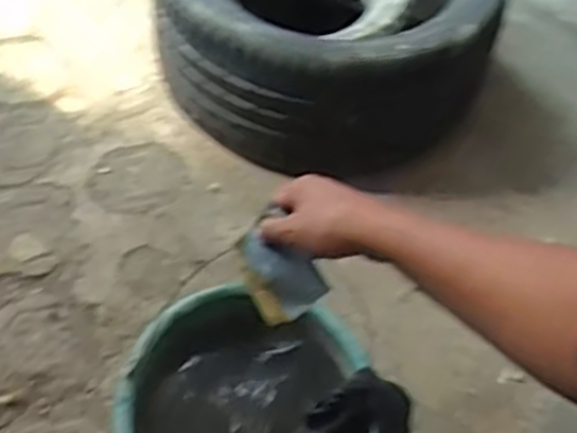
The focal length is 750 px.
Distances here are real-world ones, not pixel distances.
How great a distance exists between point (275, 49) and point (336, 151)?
0.21 m

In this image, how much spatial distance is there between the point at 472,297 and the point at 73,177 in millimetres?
829

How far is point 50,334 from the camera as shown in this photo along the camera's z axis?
1054mm

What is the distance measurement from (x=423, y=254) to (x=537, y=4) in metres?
1.15

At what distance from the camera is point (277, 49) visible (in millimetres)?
1103

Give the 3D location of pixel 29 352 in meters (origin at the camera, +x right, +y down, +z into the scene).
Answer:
(-0.367, 0.192, 1.041)

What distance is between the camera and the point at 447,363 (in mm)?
1119

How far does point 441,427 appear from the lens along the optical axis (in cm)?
103.6

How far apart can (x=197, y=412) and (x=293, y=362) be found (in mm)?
126

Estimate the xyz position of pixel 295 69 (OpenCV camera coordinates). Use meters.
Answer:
(0.008, -0.218, 1.106)

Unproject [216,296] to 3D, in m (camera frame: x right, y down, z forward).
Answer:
(-0.086, 0.094, 0.885)

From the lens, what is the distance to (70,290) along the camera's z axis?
1110 mm

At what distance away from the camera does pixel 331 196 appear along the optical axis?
69.1 cm

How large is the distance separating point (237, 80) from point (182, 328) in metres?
0.46

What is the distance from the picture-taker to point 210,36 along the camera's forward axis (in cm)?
115.5

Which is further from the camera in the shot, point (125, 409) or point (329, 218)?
point (125, 409)

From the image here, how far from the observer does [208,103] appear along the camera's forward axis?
1.25 meters

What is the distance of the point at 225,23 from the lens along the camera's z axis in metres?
1.15

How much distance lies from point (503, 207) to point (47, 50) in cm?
93.3
